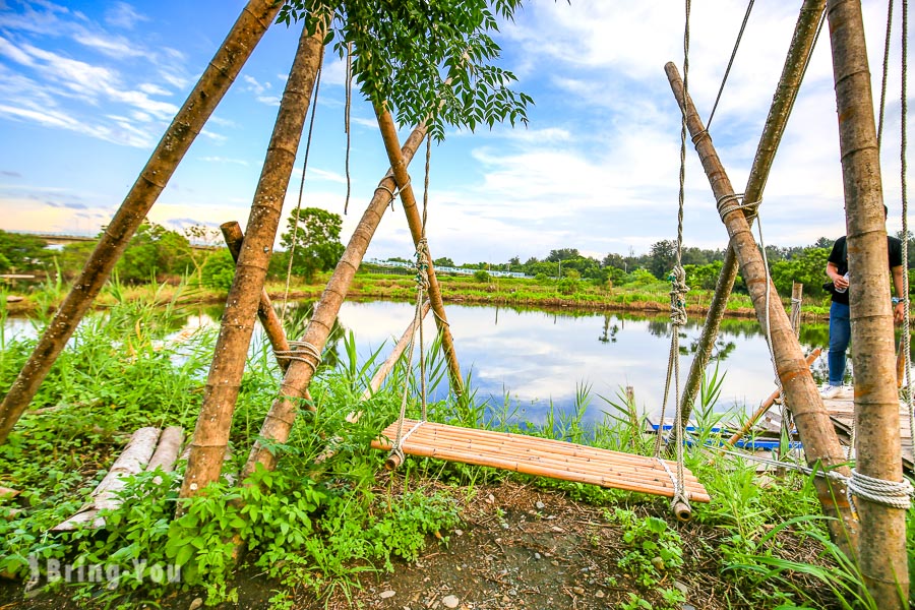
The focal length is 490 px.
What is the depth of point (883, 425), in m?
1.38
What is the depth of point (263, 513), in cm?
152.3
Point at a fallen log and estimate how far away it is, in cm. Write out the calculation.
Pixel: (114, 481)
Opposite edges: (69, 531), (158, 428)
Apparent size = √((158 - 69)² + (531 - 428)²) = 136 px
Physical size ≈ 52.4 cm
Distance from the camera = focal length · physical size / apparent size = 490 · 52.4 / 136 = 188.8 cm
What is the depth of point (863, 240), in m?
1.43
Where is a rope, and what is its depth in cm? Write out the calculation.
Pixel: (302, 185)
Opposite edges: (282, 321), (322, 47)
Apparent size = √((322 - 282)² + (321 - 47)²) = 277 px
Physical size ≈ 119.8 cm
Distance from the camera = focal length · physical size / apparent size = 490 · 119.8 / 277 = 211.9 cm
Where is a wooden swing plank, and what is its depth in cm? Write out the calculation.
Pixel: (540, 459)
Opposite edges: (381, 434), (705, 489)
Apparent size = √((705 - 381)² + (489 - 434)²) = 329 px
Physical size ≈ 128.1 cm
Distance from the camera = focal length · physical size / apparent size = 490 · 128.1 / 329 = 190.8 cm
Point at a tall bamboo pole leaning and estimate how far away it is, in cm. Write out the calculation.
Pixel: (782, 336)
Opposite edges: (672, 63), (851, 555)
Apparent size = √((851 - 672)² + (555 - 63)²) = 524 px
Physical size ≈ 182.3 cm
Distance from the camera = focal length · physical size / apparent size = 490 · 182.3 / 524 = 170.5 cm
